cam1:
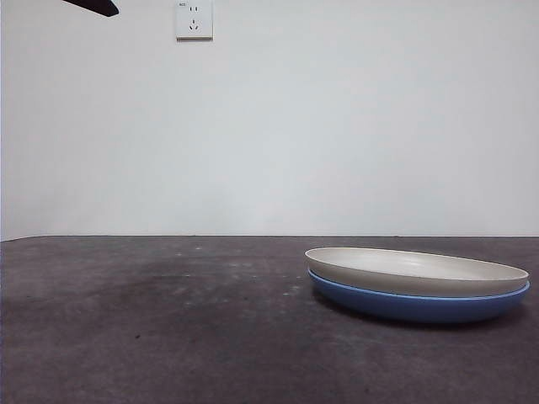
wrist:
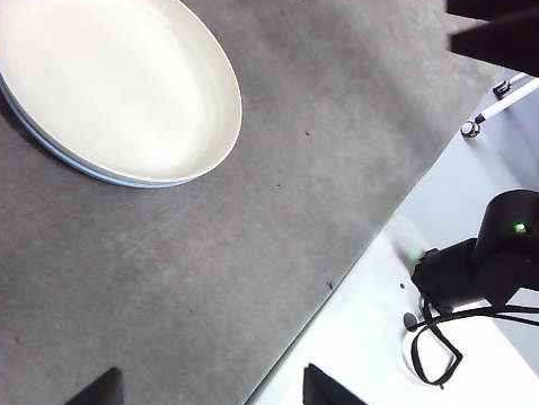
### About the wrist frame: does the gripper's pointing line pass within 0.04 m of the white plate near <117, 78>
No

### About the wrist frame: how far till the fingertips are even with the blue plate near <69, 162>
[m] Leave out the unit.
0.264

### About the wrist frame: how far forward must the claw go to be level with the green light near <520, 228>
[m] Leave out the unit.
0.324

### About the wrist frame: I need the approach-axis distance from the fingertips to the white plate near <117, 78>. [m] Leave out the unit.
0.344

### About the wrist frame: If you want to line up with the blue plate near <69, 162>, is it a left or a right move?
left

